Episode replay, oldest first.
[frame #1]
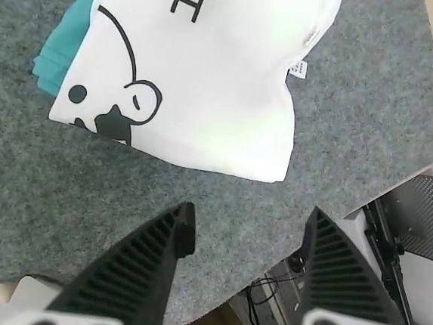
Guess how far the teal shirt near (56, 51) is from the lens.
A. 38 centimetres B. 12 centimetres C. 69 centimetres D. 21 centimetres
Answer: D.
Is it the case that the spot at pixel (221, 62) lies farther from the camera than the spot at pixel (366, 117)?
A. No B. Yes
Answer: A.
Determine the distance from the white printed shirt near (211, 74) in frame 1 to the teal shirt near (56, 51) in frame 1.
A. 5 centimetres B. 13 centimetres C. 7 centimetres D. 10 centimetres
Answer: D.
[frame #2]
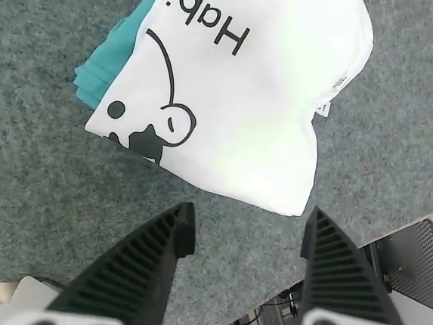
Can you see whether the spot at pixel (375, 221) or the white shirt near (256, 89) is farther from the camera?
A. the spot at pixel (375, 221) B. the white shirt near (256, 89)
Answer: A.
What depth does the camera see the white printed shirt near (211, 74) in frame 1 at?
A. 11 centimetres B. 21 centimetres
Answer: B.
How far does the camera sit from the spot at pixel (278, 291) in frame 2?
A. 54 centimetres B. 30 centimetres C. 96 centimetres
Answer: B.
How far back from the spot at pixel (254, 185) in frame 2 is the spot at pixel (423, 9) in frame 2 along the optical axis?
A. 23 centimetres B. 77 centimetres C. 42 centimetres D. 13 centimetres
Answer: D.
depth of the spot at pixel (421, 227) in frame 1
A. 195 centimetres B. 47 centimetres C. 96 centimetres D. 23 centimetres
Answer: C.
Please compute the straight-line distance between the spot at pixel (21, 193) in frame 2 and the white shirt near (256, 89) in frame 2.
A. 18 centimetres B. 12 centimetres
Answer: A.
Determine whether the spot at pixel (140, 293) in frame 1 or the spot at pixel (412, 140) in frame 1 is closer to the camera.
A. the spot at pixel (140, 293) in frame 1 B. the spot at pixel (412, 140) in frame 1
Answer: A.
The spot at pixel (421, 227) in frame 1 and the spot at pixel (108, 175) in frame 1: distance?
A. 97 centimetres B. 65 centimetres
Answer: A.
